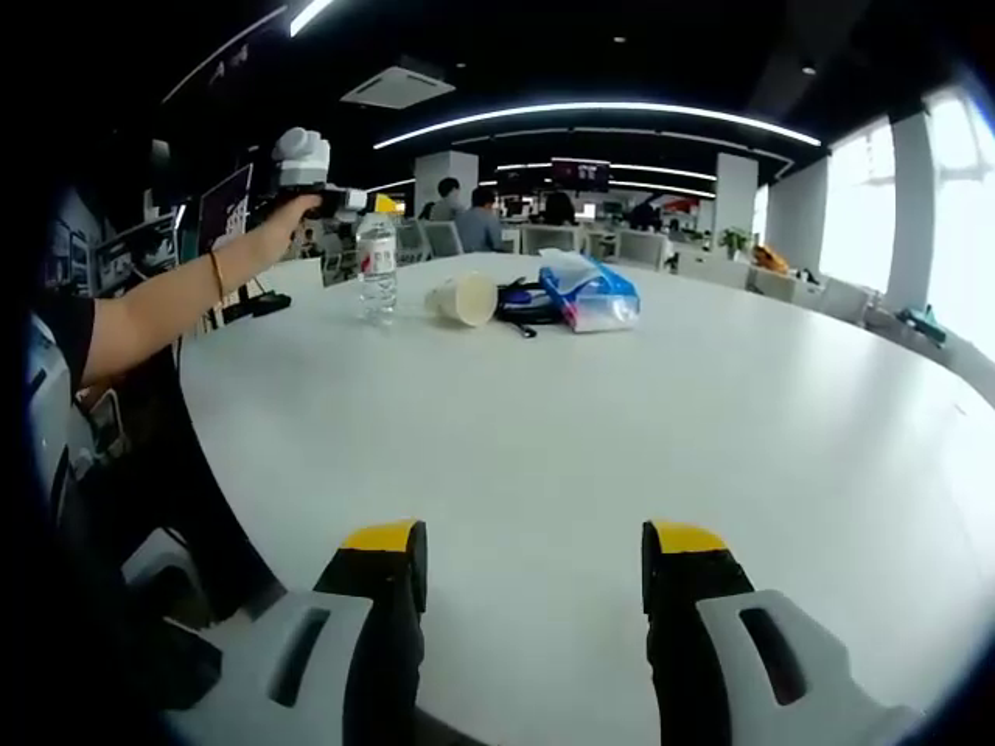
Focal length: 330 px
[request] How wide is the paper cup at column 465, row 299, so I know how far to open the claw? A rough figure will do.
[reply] 9 cm
